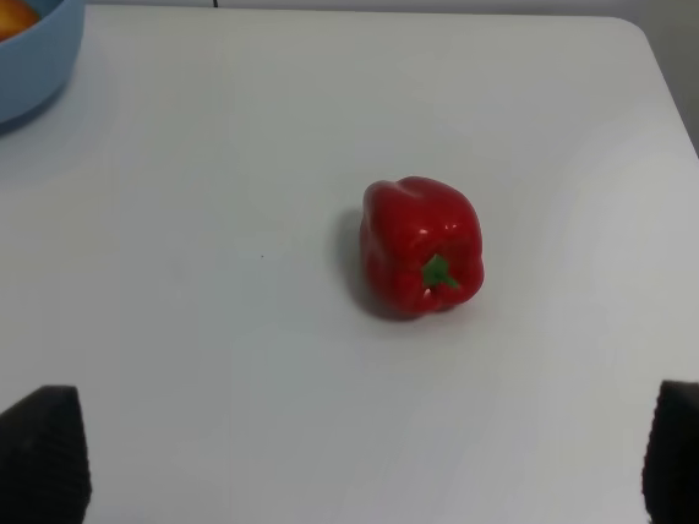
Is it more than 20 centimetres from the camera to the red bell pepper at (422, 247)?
yes

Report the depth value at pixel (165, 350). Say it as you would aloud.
forty-four centimetres

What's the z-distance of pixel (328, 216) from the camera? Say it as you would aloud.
fifty-one centimetres

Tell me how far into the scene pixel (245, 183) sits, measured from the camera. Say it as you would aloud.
fifty-two centimetres

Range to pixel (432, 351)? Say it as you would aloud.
forty-four centimetres

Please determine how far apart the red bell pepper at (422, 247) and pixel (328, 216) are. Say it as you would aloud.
ten centimetres

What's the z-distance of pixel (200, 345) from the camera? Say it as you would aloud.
forty-four centimetres

